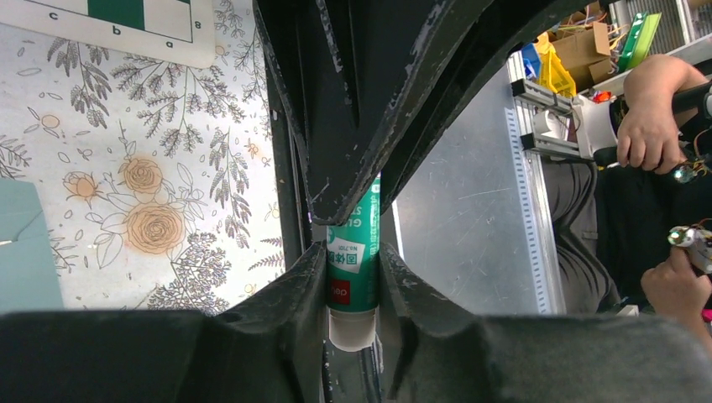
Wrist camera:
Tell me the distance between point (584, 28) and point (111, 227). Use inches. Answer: About 134.2 in, straight-line.
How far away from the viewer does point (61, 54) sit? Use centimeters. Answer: It's about 25.5 cm away.
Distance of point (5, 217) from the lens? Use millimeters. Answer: Roughly 223 mm from the viewpoint.
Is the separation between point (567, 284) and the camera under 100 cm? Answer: yes
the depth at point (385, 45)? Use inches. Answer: It's 3.7 in away.
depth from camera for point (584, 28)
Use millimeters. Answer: The camera is 2726 mm from point (584, 28).
